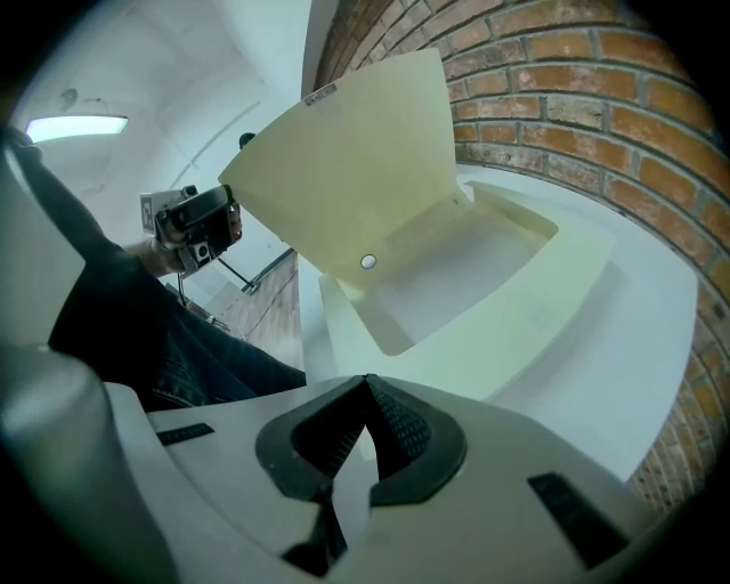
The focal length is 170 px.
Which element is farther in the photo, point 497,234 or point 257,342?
point 257,342

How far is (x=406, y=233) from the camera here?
0.963 ft

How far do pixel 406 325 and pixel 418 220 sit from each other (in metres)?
0.19

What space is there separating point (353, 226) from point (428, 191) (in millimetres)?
144

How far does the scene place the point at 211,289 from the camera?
2.51 metres

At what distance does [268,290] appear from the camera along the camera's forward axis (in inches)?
94.58

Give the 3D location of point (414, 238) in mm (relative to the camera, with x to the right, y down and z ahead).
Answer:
(87, -99, 295)

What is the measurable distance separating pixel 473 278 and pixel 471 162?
1.488 ft

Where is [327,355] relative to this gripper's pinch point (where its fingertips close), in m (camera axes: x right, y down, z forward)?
(-0.050, 0.039, 0.142)

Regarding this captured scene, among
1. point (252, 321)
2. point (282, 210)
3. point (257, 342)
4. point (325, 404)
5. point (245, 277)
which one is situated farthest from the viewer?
point (245, 277)

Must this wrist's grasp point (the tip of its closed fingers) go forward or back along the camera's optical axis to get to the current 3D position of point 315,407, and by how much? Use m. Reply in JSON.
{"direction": "back", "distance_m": 0.039}

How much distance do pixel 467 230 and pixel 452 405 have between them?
11.18 inches

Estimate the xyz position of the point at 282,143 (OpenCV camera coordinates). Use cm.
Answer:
(-9.3, -16.8, 14.5)

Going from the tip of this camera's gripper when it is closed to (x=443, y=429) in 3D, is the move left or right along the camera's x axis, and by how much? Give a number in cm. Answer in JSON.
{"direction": "right", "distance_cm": 3.6}

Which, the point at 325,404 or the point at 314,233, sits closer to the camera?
the point at 325,404

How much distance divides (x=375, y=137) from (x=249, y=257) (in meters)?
3.01

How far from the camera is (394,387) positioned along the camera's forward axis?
3.52 inches

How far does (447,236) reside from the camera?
276 millimetres

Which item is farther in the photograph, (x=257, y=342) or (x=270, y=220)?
(x=257, y=342)

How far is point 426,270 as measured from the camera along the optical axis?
26.1 centimetres

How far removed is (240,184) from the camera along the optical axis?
16.0 centimetres

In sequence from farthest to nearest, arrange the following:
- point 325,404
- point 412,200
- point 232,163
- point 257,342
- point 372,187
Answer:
1. point 257,342
2. point 412,200
3. point 372,187
4. point 232,163
5. point 325,404

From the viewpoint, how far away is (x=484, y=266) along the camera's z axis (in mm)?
213

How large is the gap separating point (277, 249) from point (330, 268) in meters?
2.77

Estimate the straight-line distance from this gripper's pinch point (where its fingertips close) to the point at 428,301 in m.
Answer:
0.16

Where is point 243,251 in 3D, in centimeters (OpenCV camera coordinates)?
(-195.6, -68.1, 239.1)

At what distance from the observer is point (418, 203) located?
270 mm
